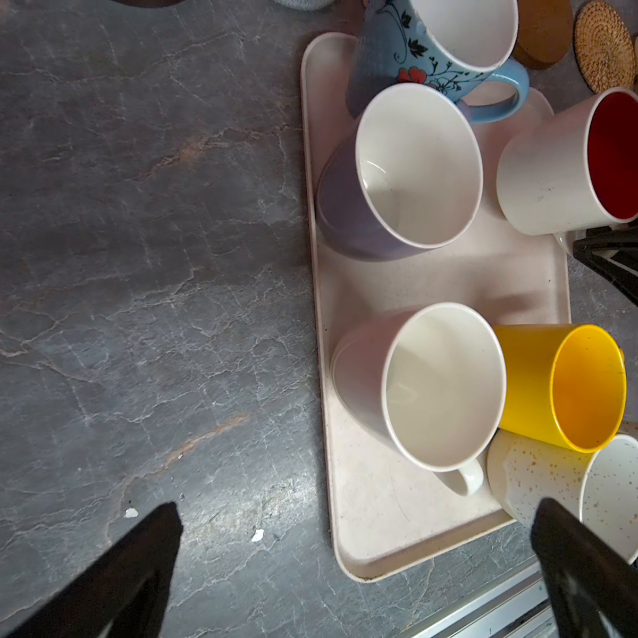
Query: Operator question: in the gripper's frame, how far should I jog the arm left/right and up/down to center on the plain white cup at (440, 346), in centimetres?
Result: Shift 5.5 centimetres to the right and 3.5 centimetres down.
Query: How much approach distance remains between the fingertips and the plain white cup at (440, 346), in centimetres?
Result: Estimated 14.0 centimetres.
